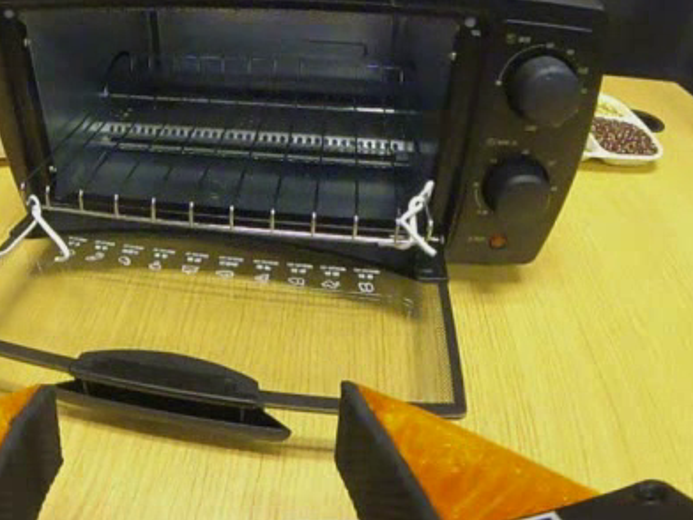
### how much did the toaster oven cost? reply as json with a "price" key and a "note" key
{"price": null, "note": "can't tell the price from a photo"}

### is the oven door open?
yes, it's open

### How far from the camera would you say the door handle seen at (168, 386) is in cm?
23.1 cm

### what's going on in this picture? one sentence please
a black toaster oven sits on a light wooden table with its glass door hanging open, while a gripper with orange and black fingers is in the foreground.

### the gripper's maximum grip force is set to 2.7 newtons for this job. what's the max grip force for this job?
2.7 newtons

